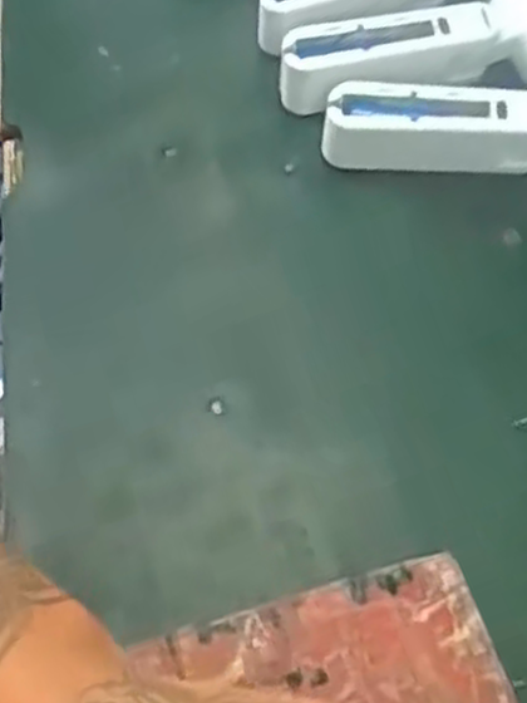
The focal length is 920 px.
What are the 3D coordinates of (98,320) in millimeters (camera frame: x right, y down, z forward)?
(-76, -14, 416)

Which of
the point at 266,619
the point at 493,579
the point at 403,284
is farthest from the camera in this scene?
the point at 403,284

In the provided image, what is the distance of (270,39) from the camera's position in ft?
1.537

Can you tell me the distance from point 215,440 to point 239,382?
2.8 centimetres

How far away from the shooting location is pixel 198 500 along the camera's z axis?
39.7cm

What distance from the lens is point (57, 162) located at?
0.438 metres

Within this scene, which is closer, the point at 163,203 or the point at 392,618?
the point at 392,618

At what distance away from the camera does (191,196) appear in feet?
1.456

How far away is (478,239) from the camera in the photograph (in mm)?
453

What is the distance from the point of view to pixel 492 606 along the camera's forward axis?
0.396 metres

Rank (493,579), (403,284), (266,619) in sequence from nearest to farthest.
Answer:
(266,619)
(493,579)
(403,284)

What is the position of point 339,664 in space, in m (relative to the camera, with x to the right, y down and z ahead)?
(0.024, 0.106, 0.343)

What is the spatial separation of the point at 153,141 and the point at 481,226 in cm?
16.4

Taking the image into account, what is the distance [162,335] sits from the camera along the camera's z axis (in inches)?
16.49

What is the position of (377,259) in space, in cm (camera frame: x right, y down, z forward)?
(5.3, -4.5, 44.6)

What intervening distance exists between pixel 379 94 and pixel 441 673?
0.799 feet

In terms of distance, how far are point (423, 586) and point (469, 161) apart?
19.8 centimetres

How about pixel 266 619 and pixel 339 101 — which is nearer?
pixel 266 619

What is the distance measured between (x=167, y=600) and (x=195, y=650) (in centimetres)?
4.5

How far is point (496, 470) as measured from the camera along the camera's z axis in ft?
1.368

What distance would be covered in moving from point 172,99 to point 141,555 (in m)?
0.224

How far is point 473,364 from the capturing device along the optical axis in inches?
17.04
